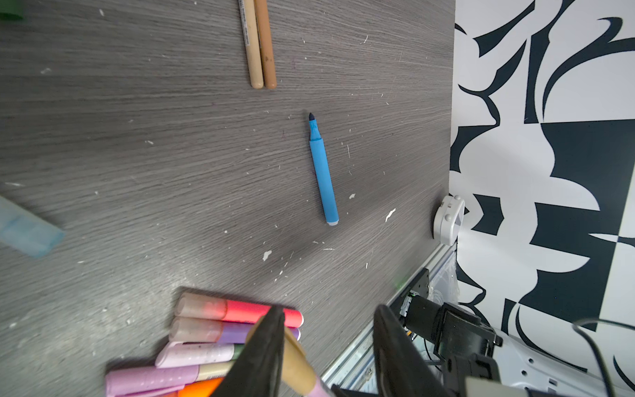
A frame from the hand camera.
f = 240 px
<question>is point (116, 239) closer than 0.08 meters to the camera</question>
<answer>no</answer>
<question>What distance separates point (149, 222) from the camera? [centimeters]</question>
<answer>16.9 centimeters, roughly.</answer>
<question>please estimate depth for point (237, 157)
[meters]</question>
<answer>Close to 0.203 meters.</answer>
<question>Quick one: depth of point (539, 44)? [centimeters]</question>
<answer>Close to 43.7 centimeters.</answer>
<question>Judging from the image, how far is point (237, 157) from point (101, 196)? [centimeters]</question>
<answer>They're about 8.9 centimeters apart.</answer>
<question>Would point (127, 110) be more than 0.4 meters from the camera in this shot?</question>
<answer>no</answer>
